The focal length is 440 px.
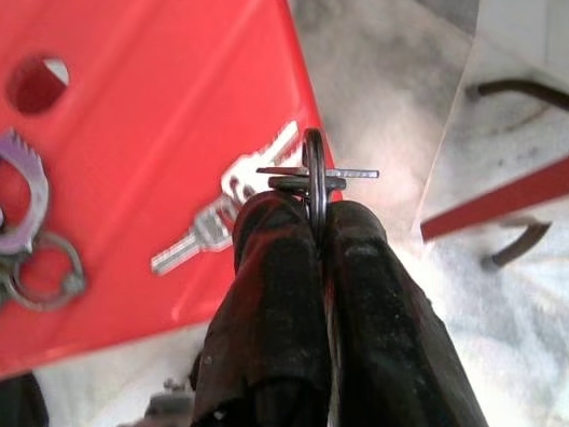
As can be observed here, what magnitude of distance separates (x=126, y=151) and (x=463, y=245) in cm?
57.9

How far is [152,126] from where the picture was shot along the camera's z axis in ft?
0.689

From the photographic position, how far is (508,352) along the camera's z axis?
65.6 centimetres

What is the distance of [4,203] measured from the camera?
20.0cm

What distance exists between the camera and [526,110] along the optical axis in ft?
2.275

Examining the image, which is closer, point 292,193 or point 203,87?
point 292,193

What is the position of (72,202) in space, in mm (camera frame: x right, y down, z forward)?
(-98, -5, 204)

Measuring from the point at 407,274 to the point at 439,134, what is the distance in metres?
0.665

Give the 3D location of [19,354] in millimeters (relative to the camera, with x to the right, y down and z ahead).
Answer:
(-116, 61, 193)

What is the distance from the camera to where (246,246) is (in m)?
0.077

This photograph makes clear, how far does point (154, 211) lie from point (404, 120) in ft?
1.826

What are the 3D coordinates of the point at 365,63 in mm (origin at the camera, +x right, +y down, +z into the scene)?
(129, -238, 687)

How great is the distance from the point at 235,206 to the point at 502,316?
59.8 cm

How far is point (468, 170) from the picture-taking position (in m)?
0.678

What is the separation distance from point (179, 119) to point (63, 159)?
5.7cm

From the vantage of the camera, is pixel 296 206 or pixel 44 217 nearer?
pixel 296 206

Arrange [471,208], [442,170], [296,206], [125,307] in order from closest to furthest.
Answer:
[296,206], [125,307], [471,208], [442,170]

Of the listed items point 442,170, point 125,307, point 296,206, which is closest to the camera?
point 296,206

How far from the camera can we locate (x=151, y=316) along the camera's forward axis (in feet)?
0.650

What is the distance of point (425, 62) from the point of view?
691 millimetres

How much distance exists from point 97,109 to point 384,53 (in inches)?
22.73

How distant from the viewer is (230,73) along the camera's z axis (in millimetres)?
215
